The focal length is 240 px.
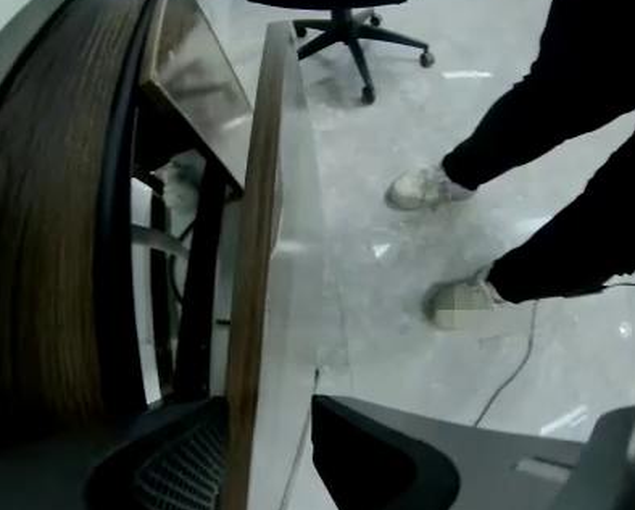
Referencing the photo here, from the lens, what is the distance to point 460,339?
702 millimetres

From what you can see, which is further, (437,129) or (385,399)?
(437,129)

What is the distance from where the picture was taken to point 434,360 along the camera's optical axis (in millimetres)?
696

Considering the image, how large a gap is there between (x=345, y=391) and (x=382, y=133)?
2.977ft

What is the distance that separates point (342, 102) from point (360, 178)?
0.369 meters

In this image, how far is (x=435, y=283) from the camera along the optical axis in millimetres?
749

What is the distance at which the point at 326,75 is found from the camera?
99.1 cm

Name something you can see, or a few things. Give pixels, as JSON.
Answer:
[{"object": "cabinet door", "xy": [263, 197]}]

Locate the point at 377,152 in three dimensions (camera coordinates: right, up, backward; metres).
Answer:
(0.224, 0.369, -0.869)

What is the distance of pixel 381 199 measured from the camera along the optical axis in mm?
828

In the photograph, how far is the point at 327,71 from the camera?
0.995 meters

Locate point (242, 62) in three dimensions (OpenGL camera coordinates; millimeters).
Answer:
(-348, 1040, -1092)

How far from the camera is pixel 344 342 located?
730 millimetres

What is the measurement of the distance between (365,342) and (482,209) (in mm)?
597

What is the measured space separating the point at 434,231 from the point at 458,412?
57.8 centimetres

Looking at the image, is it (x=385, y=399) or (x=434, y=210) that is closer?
(x=385, y=399)

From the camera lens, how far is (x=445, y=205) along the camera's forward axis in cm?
79.9
